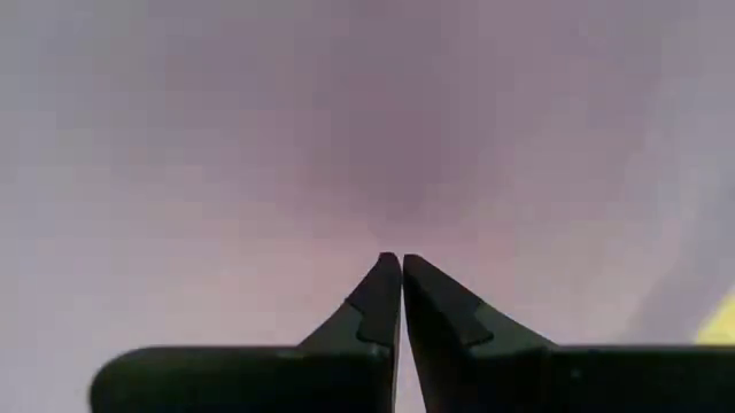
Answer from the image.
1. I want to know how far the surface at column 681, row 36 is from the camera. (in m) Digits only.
0.103
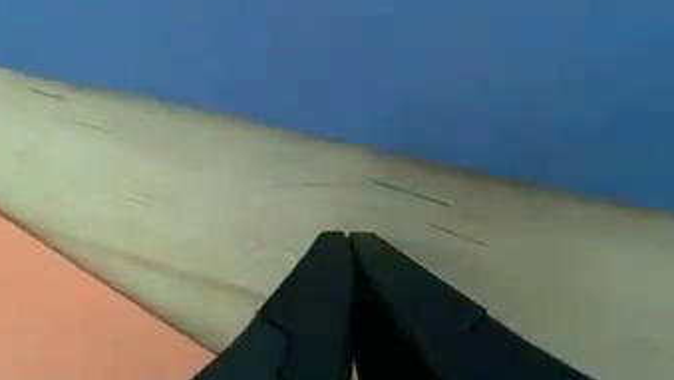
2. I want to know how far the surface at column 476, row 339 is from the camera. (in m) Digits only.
0.070
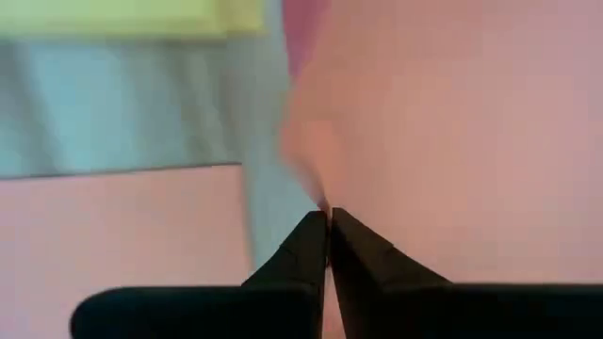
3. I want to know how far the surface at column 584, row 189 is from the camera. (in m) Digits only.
0.225
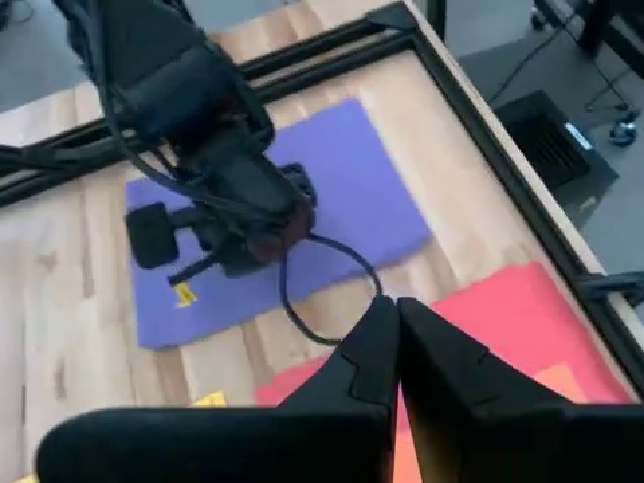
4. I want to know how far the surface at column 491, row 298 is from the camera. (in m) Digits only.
0.445
